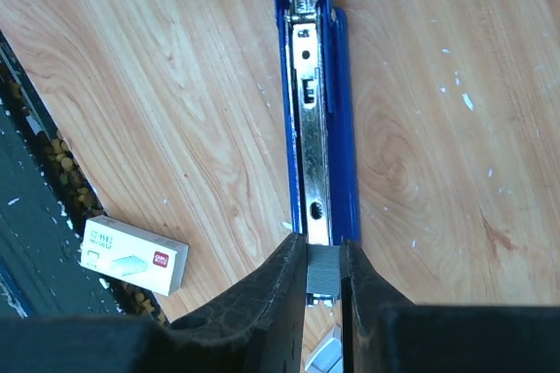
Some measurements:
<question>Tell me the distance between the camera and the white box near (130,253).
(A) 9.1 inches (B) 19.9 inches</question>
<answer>A</answer>
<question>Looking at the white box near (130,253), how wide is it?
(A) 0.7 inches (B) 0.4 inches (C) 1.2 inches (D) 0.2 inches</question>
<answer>C</answer>
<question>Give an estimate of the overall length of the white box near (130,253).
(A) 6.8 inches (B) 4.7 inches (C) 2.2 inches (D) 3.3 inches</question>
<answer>C</answer>
